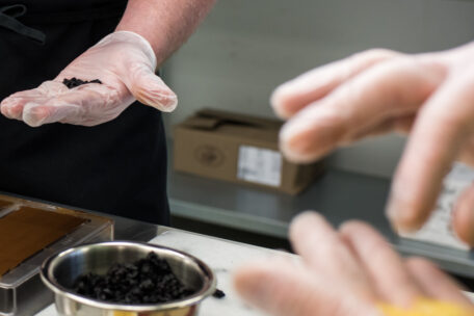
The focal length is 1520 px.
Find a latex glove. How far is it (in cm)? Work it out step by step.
Position in the image: (96, 99)
Endpoints: (4, 115), (157, 64)
Apparent size = √((157 - 4)² + (115 - 64)²) = 161 px
True size ≈ 12.9 cm
Depth = focal length · true size / apparent size = 1520 · 12.9 / 161 = 121.8 cm
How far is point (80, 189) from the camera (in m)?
1.355
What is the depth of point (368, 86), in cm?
80.4
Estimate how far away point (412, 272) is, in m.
0.828
